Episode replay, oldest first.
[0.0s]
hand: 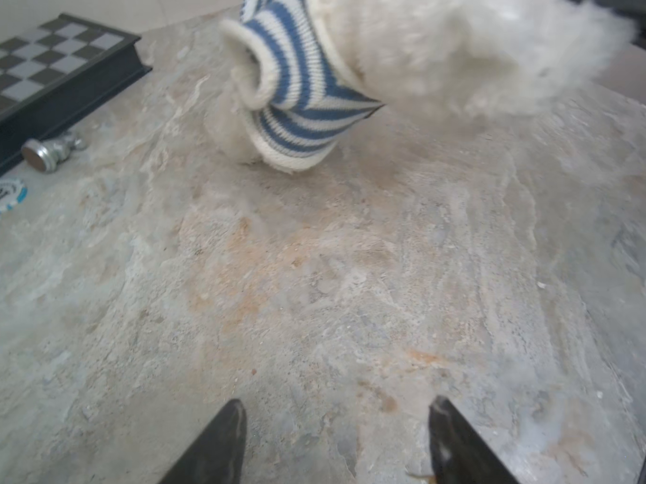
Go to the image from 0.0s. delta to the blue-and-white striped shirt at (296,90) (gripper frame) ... left by 19 mm, up by 74 mm, forward by 123 mm
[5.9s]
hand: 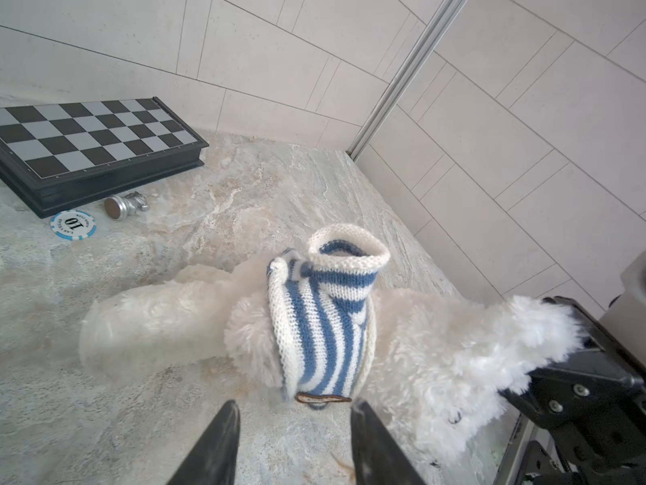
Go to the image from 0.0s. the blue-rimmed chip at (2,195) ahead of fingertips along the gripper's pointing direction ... 216 mm
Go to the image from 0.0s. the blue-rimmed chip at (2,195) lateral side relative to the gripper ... left
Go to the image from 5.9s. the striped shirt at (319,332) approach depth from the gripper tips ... 56 mm
